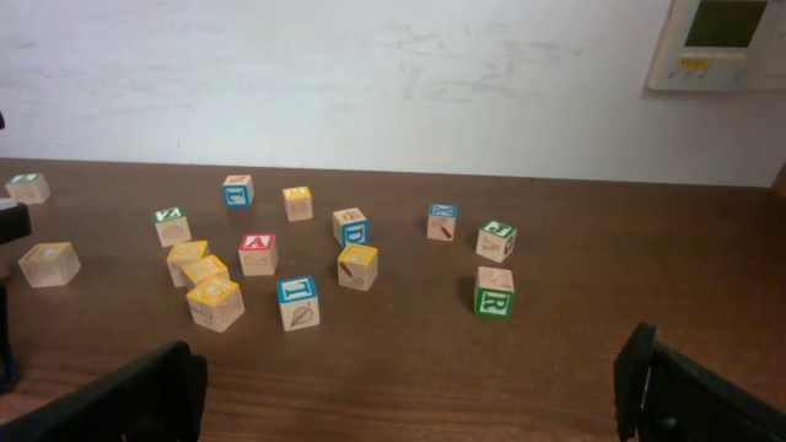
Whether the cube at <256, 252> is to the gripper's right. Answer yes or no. no
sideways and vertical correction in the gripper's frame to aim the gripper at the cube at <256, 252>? left: 13.0 cm, down: 11.6 cm
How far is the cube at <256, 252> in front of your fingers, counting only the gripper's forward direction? 26.3 cm
